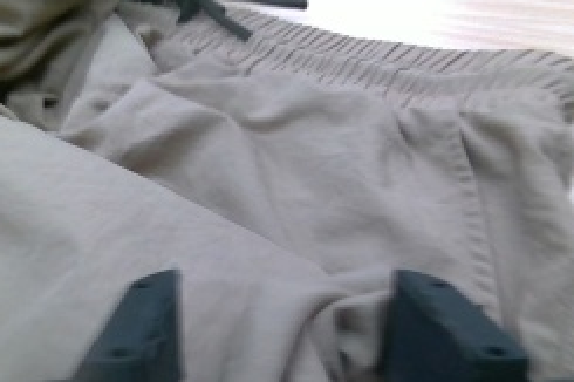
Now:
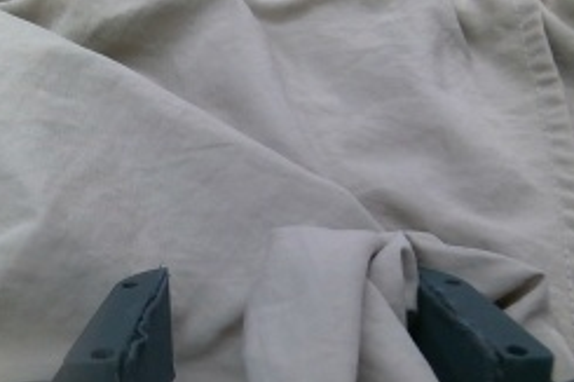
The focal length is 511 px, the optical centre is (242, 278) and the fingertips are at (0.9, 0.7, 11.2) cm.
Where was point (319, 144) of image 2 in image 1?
[297, 231]
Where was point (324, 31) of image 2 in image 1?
[300, 140]
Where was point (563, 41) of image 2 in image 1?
[475, 148]
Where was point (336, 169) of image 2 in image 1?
[309, 251]
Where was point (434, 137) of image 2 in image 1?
[380, 223]
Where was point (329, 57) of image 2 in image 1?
[303, 160]
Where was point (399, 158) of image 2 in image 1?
[356, 240]
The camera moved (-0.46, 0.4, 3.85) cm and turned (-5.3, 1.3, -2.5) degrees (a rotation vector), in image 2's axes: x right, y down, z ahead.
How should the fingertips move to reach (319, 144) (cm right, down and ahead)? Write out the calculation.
Match in image 1: (297, 231)
Lens distortion: small
With the camera's turn undone = (297, 231) rotated by (5.3, -1.3, 2.5) degrees = (289, 185)
Parallax in y = 185 - 144 = 41 px
Pixels from centre = 185 - 278 = -93 px
Depth = (focal length × move down - pixels from centre × move ahead) / parallax = (511 × 0.4 - (-93) × 3.85) / 41 = (204.4 - (-358.05)) / 41 = 562.45 / 41 = 13.7 cm
Right of the camera = (x - centre x) × depth / focal length = (319 - 242) × 13.7 / 511 = 2.1 cm
Down from the camera = (y - centre y) × depth / focal length = (144 - 278) × 13.7 / 511 = -3.6 cm
From the fingertips = (right, down, depth) - fingertips = (2.1, -3.6, 13.7) - (0.9, 0.7, 11.2) = (1.2, -4.3, 2.5) cm
If I closed now, would that point be between the fingertips? no
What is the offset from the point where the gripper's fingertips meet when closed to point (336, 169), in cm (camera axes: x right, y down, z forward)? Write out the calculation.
Match in image 1: (309, 251)
Lens distortion: small
With the camera's turn undone = (309, 251) rotated by (5.3, -1.3, 2.5) degrees = (300, 206)
Parallax in y = 206 - 169 = 37 px
Pixels from centre = 206 - 278 = -72 px
Depth = (focal length × move down - pixels from centre × move ahead) / parallax = (511 × 0.4 - (-72) × 3.85) / 37 = (204.4 - (-277.2)) / 37 = 481.6 / 37 = 13.0 cm
Right of the camera = (x - centre x) × depth / focal length = (336 - 242) × 13.0 / 511 = 2.4 cm
Down from the camera = (y - centre y) × depth / focal length = (169 - 278) × 13.0 / 511 = -2.8 cm
From the fingertips = (right, down, depth) - fingertips = (2.4, -2.8, 13.0) - (0.9, 0.7, 11.2) = (1.5, -3.5, 1.8) cm
If I closed now, would that point be between the fingertips? no
